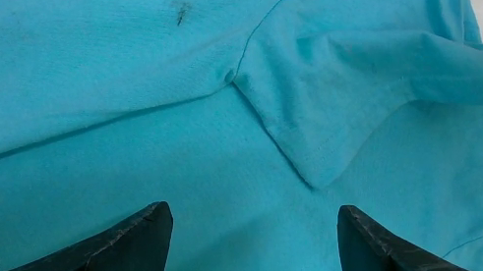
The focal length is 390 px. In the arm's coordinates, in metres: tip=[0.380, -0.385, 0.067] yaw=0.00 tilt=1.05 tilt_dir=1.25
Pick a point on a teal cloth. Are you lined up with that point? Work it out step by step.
Teal cloth: pixel (259, 81)
Where the gripper would land if lowered straight down: (211, 210)
Gap right in the picture ≈ 0.018 m
Gap up in the picture ≈ 0.063 m
Picture right, in the arm's axes = (cos(yaw), sin(yaw)) = (cos(0.00), sin(0.00)) = (1.000, 0.000)
Picture up, in the arm's axes = (-sin(yaw), cos(yaw)) = (0.000, 1.000)
Move = gap right × picture right + gap up × picture up = 0.018 × (1.000, 0.000) + 0.063 × (0.000, 1.000) = (0.018, 0.063) m
New position = tip + move = (0.380, -0.385) + (0.018, 0.063) = (0.398, -0.322) m
Length of the move = √(0.018² + 0.063²) = 0.066 m
Lined up (within 0.02 m)? 0.066 ≥ 0.02, so no
